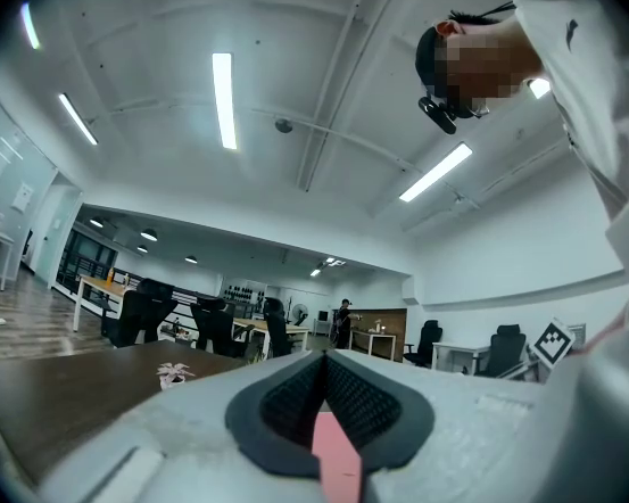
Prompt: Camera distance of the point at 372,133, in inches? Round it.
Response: 82 in

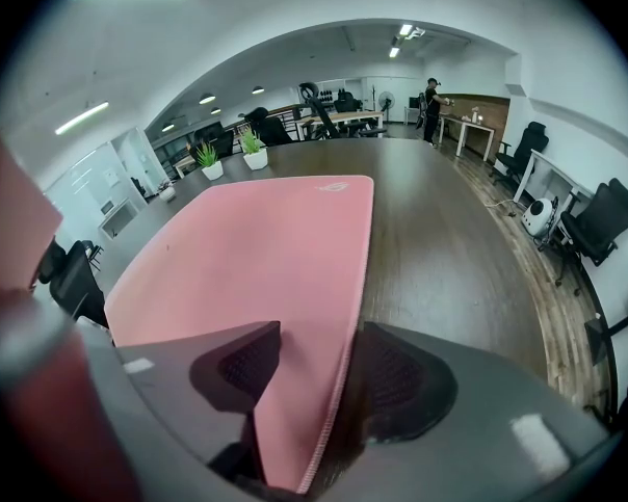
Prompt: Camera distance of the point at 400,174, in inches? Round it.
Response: 10 in

